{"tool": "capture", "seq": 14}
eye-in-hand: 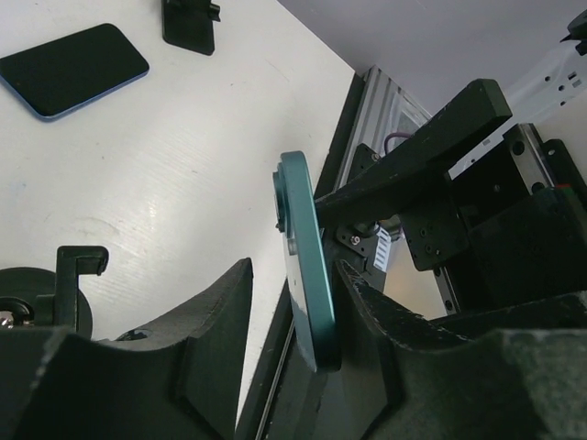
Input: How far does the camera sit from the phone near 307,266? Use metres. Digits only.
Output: 0.105
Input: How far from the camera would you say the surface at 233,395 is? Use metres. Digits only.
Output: 0.104
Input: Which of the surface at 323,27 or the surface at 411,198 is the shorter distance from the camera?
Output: surface at 411,198
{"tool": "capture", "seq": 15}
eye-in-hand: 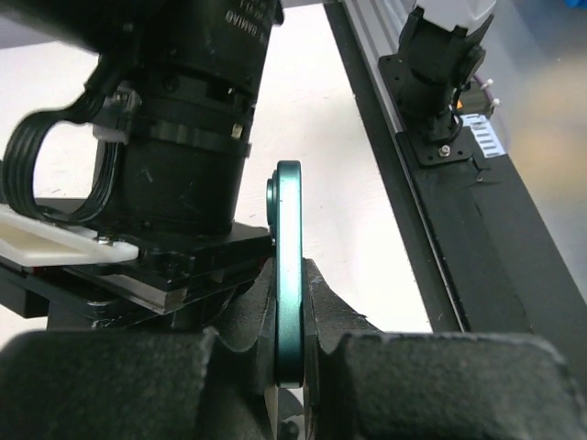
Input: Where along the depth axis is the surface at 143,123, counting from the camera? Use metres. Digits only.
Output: 0.120
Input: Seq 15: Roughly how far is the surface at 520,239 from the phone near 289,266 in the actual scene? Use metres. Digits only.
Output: 0.402
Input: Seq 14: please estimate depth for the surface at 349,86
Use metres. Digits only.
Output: 0.668
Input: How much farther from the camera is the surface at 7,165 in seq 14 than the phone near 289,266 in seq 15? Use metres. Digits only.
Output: 0.233
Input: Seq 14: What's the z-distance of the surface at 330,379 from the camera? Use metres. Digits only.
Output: 0.468
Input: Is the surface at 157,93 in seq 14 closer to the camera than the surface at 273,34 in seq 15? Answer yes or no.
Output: Yes.
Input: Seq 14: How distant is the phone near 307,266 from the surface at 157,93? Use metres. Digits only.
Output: 0.420
